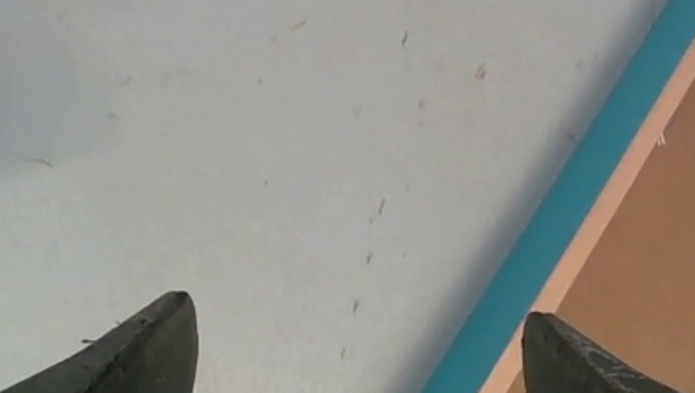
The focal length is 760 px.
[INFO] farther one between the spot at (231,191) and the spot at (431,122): The spot at (431,122).
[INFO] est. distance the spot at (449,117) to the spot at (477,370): 88 millimetres.
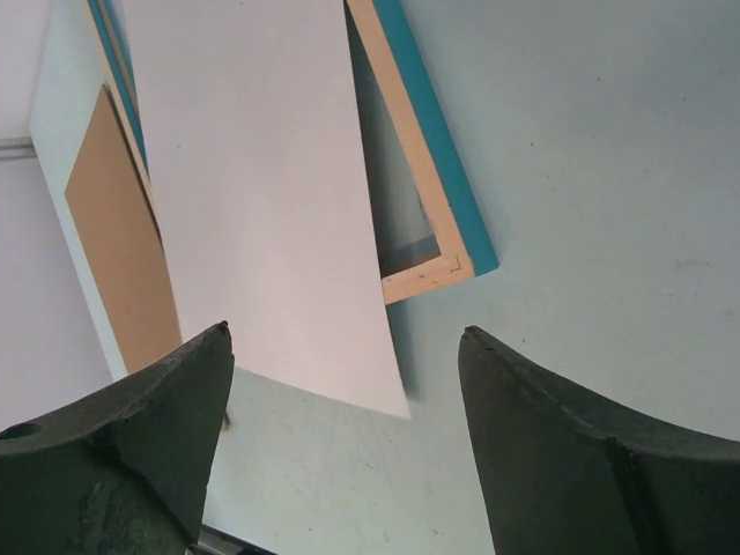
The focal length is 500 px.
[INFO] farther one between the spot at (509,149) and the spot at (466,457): The spot at (466,457).
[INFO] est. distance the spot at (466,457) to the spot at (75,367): 840 millimetres.
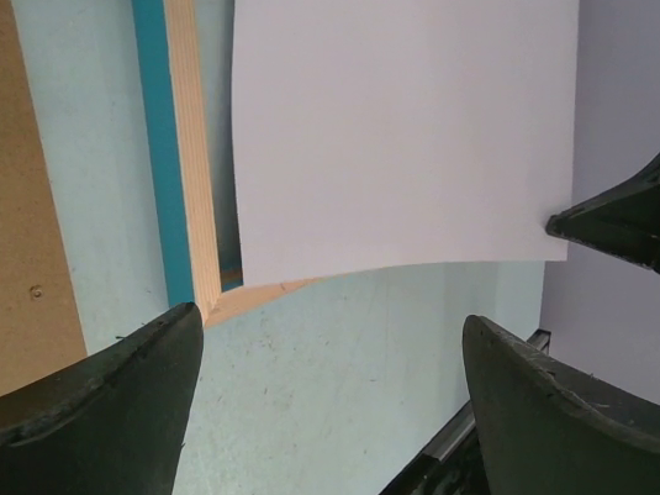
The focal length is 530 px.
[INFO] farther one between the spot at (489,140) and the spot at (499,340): The spot at (489,140).
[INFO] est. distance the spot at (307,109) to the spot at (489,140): 168 millimetres.
